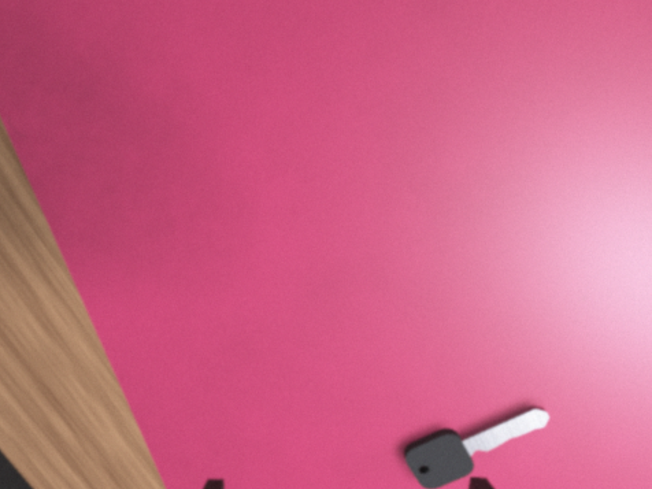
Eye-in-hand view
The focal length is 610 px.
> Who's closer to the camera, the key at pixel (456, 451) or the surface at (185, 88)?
the surface at (185, 88)
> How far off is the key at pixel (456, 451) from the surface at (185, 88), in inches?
5.9 inches
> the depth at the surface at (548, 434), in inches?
8.6 inches
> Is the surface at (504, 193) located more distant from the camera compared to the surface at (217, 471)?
no
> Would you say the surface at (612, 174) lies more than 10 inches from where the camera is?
no
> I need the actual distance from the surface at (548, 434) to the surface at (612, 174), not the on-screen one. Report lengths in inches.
3.7 inches
